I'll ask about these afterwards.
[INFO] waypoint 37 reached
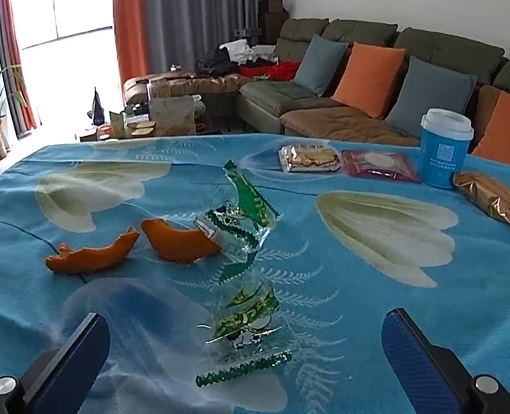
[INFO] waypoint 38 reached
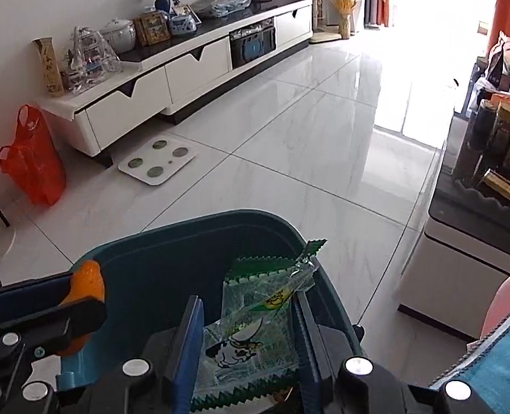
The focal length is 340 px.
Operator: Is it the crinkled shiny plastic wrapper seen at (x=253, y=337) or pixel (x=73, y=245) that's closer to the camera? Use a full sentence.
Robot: Measured from the camera, the closer of the crinkled shiny plastic wrapper seen at (x=253, y=337) and pixel (x=73, y=245) is the crinkled shiny plastic wrapper seen at (x=253, y=337).
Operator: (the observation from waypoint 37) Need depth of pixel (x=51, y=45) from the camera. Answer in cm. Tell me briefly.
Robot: Pixel (x=51, y=45) appears at a camera distance of 303.5 cm.
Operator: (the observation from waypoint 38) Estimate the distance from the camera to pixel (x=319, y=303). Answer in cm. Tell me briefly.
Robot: The image puts pixel (x=319, y=303) at a depth of 24.2 cm.
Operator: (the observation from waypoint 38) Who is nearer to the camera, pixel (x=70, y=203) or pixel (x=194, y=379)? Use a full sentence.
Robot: Comparing pixel (x=70, y=203) and pixel (x=194, y=379), the smaller distance from the camera belongs to pixel (x=194, y=379).
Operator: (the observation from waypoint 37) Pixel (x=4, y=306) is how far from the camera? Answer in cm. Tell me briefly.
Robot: The camera sees pixel (x=4, y=306) at a depth of 18.5 cm.
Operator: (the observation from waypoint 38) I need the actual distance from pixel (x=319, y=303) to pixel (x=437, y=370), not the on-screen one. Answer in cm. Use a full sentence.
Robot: The real-world distance between pixel (x=319, y=303) and pixel (x=437, y=370) is approximately 79.9 cm.
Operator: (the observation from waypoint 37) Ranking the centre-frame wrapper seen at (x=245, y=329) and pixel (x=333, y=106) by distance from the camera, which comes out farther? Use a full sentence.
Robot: Of the centre-frame wrapper seen at (x=245, y=329) and pixel (x=333, y=106), the more distant from the viewpoint is pixel (x=333, y=106).
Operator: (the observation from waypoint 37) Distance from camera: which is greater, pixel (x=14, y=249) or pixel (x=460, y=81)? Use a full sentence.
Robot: Looking at pixel (x=14, y=249) and pixel (x=460, y=81), the one further back is pixel (x=460, y=81).
